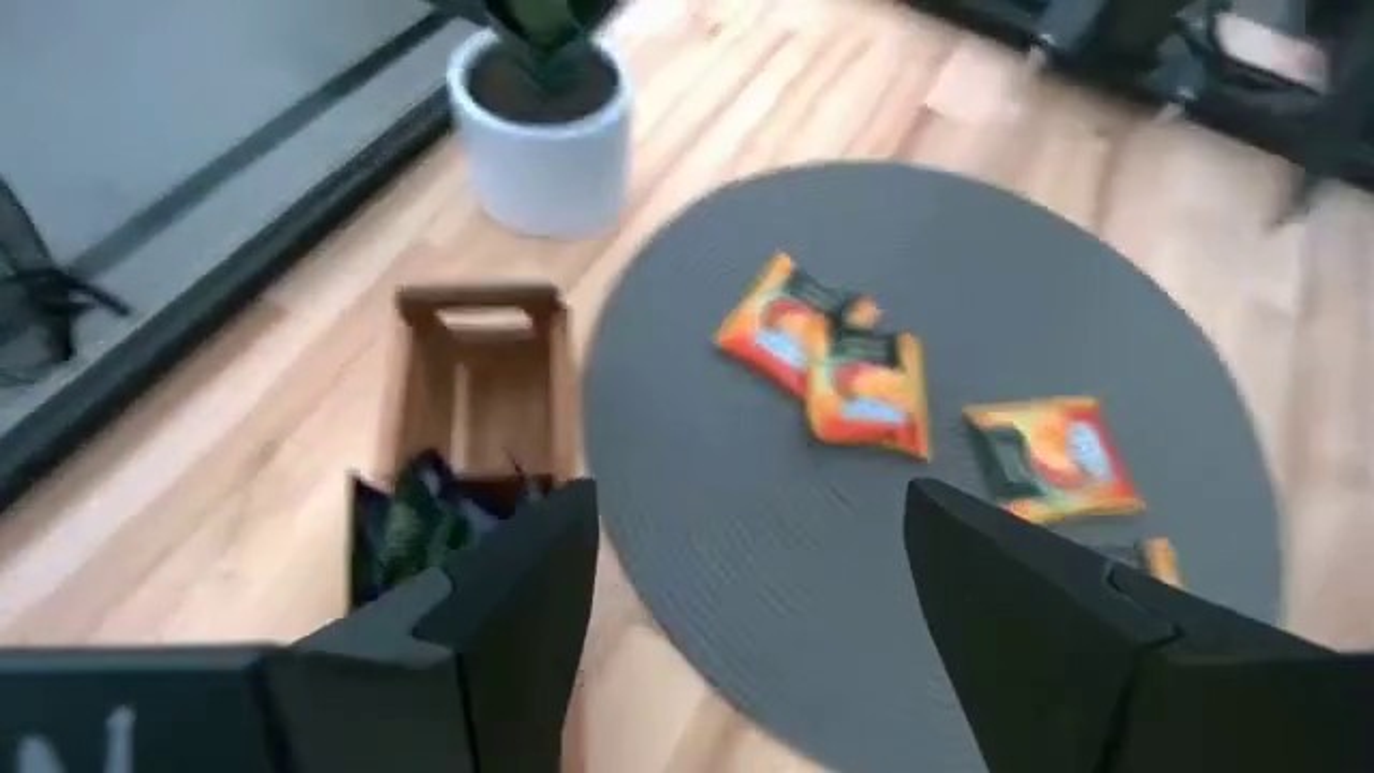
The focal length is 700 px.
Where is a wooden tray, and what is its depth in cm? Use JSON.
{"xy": [479, 400], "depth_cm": 33.8}
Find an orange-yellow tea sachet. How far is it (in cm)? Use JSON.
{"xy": [776, 329], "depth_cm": 38.1}
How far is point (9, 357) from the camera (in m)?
1.12
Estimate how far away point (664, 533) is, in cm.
32.2
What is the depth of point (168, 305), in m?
0.34
